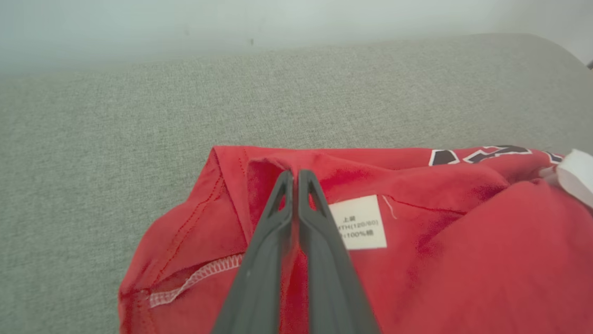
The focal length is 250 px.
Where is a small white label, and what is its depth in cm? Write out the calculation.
Location: (357, 215)
Endpoints: (352, 199), (363, 248)
Apparent size = sqrt((363 - 352)^2 + (248 - 199)^2) = 50 px
Real size ≈ 2.4 cm
Depth = focal length * real size / apparent size = 250 * 2.4 / 50 = 12.0 cm
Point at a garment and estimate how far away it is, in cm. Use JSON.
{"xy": [497, 274], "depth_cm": 11.3}
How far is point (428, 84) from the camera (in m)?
0.25
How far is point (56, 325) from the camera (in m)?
0.11
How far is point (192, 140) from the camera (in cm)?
17.0
